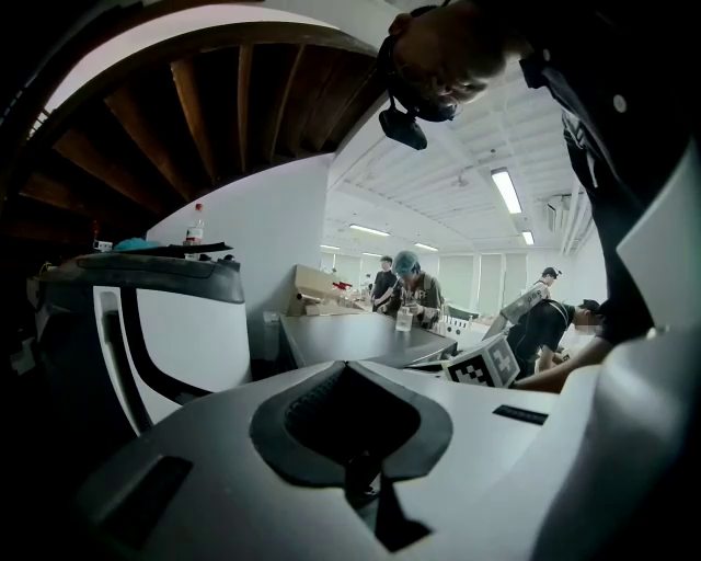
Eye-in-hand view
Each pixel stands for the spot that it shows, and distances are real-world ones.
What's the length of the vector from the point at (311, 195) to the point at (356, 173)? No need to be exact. 1.0 meters.
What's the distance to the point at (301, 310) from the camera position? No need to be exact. 1.1 meters.
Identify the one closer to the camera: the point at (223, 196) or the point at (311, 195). The point at (223, 196).
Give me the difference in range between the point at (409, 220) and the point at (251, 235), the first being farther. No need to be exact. 2.3 meters.
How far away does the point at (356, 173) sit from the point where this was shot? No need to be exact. 2.3 meters.
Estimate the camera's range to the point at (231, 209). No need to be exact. 1.3 meters.
